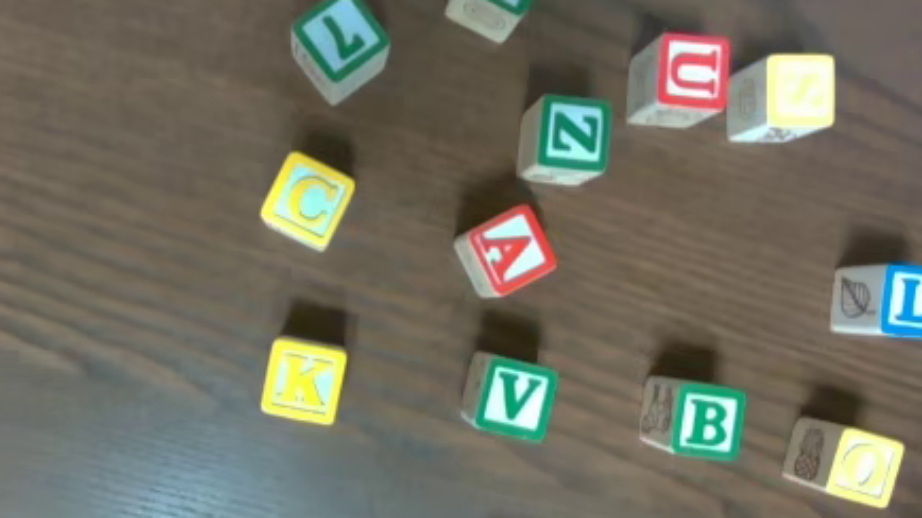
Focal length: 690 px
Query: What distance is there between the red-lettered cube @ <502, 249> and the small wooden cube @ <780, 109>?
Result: Roughly 5.3 inches in a straight line.
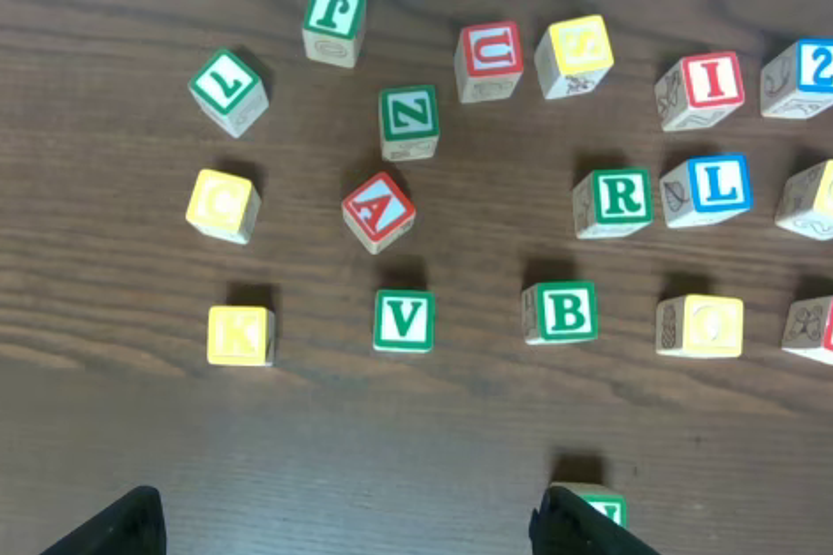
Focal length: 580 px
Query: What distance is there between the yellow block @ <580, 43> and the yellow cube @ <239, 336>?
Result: Roughly 9.5 inches in a straight line.
